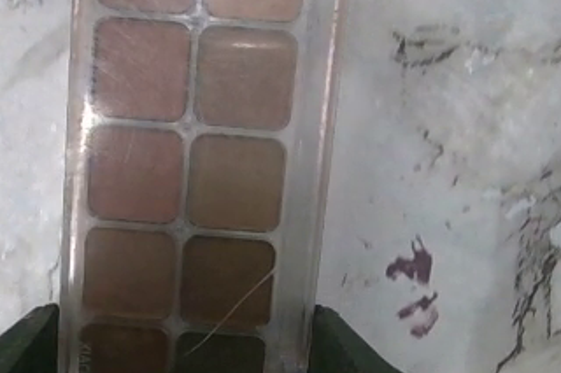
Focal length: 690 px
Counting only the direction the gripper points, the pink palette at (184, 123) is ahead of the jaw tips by 2.5 cm.
